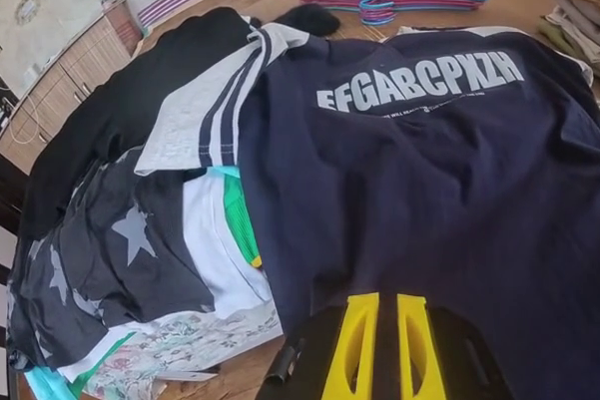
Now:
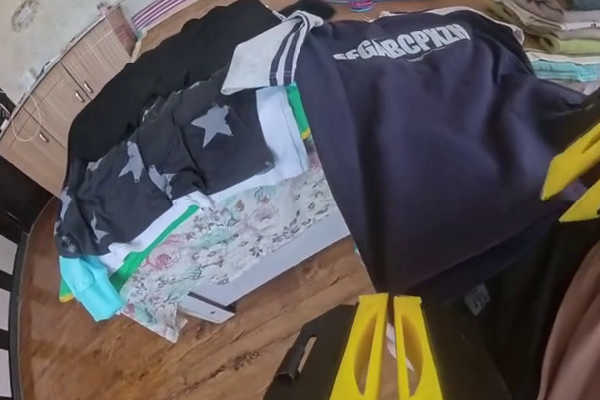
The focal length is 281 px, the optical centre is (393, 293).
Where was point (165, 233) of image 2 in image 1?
[113, 349]
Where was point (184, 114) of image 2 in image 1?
[102, 214]
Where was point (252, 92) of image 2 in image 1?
[178, 182]
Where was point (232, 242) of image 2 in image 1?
[197, 342]
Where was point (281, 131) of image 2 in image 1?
[218, 260]
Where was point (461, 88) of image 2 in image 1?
[508, 179]
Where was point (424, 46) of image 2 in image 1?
[453, 86]
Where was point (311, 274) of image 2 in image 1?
hidden
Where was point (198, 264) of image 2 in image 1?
[162, 361]
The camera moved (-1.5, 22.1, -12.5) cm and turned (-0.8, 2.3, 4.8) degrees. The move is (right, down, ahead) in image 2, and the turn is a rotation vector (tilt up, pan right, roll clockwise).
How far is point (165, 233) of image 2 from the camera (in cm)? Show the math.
In image 1: (113, 349)
Lens distortion: too large to triangulate
Estimated depth ≈ 39.6 cm
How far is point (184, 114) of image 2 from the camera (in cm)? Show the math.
In image 1: (102, 214)
Lens distortion: too large to triangulate
Estimated depth ≈ 31.9 cm
